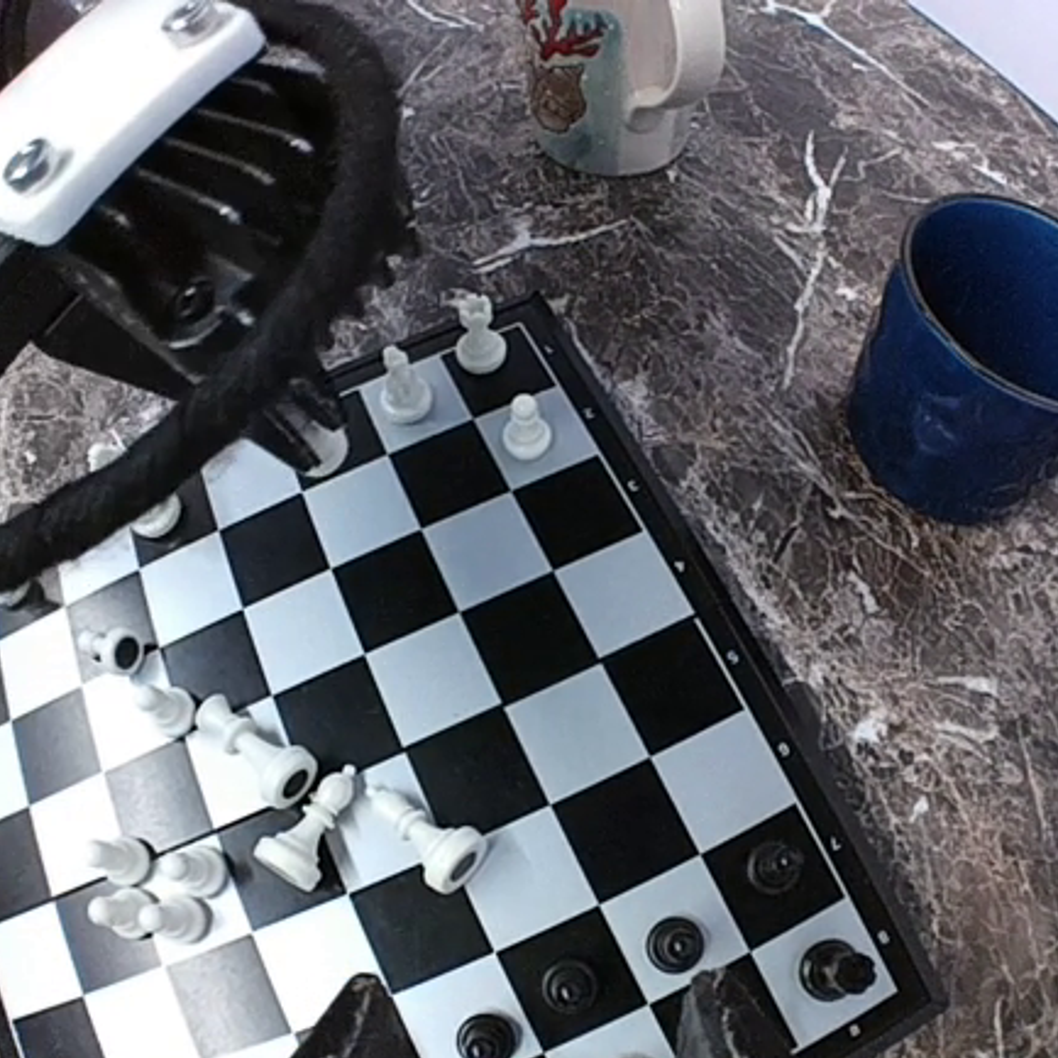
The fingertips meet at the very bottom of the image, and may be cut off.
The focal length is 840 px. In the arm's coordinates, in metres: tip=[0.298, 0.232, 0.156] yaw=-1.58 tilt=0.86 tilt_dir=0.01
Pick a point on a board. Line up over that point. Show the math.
Board: pixel (497, 634)
Going straight down, the gripper lands at: (550, 973)
Gap right in the picture: about -0.015 m
Gap up in the picture: about 0.099 m
Picture right, in the arm's axes = (cos(yaw), sin(yaw)) = (cos(-1.58), sin(-1.58)) = (-0.009, -1.000)
Picture up, in the arm's axes = (-sin(yaw), cos(yaw)) = (1.000, -0.009)
Move = gap right * picture right + gap up * picture up = -0.015 * (-0.009, -1.000) + 0.099 * (1.000, -0.009) = (0.099, 0.014) m
Goal = tip + move = (0.298, 0.232) + (0.099, 0.014) = (0.397, 0.246) m
Distance to move = sqrt(0.099^2 + 0.014^2) = 0.100 m
Already lined up (within 0.02 m)? 0.100 >= 0.02, so no
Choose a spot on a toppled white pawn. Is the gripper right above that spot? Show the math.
Toppled white pawn: pixel (291, 853)
Going straight down, the gripper lands at: (550, 973)
Gap right in the picture: about -0.068 m
Gap up in the picture: about 0.030 m
Picture right, in the arm's axes = (cos(yaw), sin(yaw)) = (cos(-1.58), sin(-1.58)) = (-0.009, -1.000)
Picture up, in the arm's axes = (-sin(yaw), cos(yaw)) = (1.000, -0.009)
Move = gap right * picture right + gap up * picture up = -0.068 * (-0.009, -1.000) + 0.030 * (1.000, -0.009) = (0.031, 0.068) m
Goal = tip + move = (0.298, 0.232) + (0.031, 0.068) = (0.329, 0.300) m
Distance to move = sqrt(0.031^2 + 0.068^2) = 0.075 m
Lined up (within 0.02 m)? 0.075 >= 0.02, so no
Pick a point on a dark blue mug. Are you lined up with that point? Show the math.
Dark blue mug: pixel (1003, 414)
Going straight down, the gripper lands at: (550, 973)
Gap right in the picture: about 0.130 m
Gap up in the picture: about 0.139 m
Picture right, in the arm's axes = (cos(yaw), sin(yaw)) = (cos(-1.58), sin(-1.58)) = (-0.009, -1.000)
Picture up, in the arm's axes = (-sin(yaw), cos(yaw)) = (1.000, -0.009)
Move = gap right * picture right + gap up * picture up = 0.130 * (-0.009, -1.000) + 0.139 * (1.000, -0.009) = (0.138, -0.131) m
Goal = tip + move = (0.298, 0.232) + (0.138, -0.131) = (0.436, 0.101) m
Distance to move = sqrt(0.138^2 + (-0.131)^2) = 0.190 m
Lined up (within 0.02 m)? 0.190 >= 0.02, so no
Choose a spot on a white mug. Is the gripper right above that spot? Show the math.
White mug: pixel (621, 67)
Going straight down, the gripper lands at: (550, 973)
Gap right in the picture: about 0.032 m
Gap up in the picture: about 0.319 m
Picture right, in the arm's axes = (cos(yaw), sin(yaw)) = (cos(-1.58), sin(-1.58)) = (-0.009, -1.000)
Picture up, in the arm's axes = (-sin(yaw), cos(yaw)) = (1.000, -0.009)
Move = gap right * picture right + gap up * picture up = 0.032 * (-0.009, -1.000) + 0.319 * (1.000, -0.009) = (0.319, -0.035) m
Goal = tip + move = (0.298, 0.232) + (0.319, -0.035) = (0.617, 0.197) m
Distance to move = sqrt(0.319^2 + (-0.035)^2) = 0.321 m
Lined up (within 0.02 m)? 0.321 >= 0.02, so no
